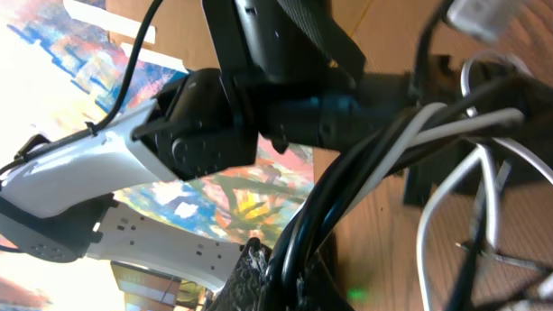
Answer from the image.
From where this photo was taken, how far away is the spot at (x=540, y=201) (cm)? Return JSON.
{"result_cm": 22.9}
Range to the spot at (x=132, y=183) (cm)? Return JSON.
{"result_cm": 22.2}
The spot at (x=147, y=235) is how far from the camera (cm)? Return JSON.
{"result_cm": 36.0}
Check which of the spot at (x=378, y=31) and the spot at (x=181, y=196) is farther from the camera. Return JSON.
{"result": "spot at (x=181, y=196)"}
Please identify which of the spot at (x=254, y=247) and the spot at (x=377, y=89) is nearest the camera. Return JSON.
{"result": "spot at (x=254, y=247)"}
